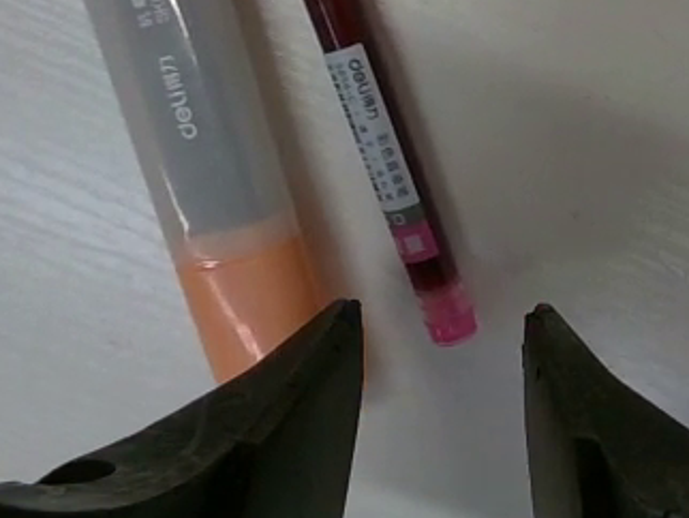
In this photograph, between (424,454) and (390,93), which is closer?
(390,93)

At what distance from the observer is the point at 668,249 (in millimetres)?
151

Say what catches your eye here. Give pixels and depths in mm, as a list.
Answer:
- dark pink pen (341, 52): 141 mm

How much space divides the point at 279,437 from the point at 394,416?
8.5cm

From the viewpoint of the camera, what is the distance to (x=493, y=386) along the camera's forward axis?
169mm

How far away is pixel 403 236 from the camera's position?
0.499 feet

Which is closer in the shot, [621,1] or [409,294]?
[621,1]

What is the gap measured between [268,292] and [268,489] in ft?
0.213

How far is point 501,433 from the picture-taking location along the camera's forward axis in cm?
17.4

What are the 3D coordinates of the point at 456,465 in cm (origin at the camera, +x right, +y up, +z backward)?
(2.4, -4.4, -17.9)

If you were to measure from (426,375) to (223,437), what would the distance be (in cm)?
8.6

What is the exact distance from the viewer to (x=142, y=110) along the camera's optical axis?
0.145m

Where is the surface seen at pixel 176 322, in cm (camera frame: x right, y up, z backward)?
(-3.3, -1.2, -17.6)

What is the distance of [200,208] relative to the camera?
0.490ft

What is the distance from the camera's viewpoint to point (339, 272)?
0.540 ft

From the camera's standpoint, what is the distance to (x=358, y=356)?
153mm

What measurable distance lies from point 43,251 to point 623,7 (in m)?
0.119

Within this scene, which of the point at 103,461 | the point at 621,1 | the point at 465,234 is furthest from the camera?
the point at 465,234
